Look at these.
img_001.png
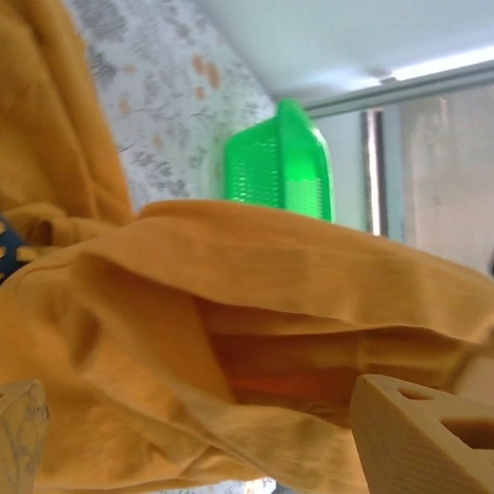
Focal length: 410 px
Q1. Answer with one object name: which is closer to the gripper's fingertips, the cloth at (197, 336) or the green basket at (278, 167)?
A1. the cloth

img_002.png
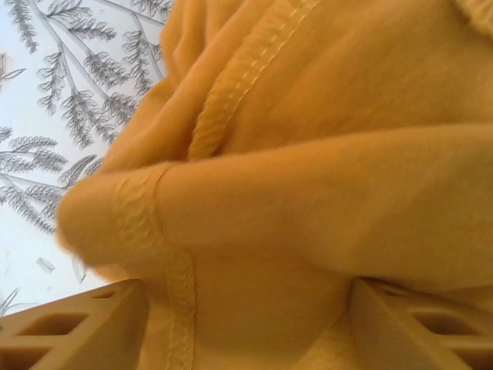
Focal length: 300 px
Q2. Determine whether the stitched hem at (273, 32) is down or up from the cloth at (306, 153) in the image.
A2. up

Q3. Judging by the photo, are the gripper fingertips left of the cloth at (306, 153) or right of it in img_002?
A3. left

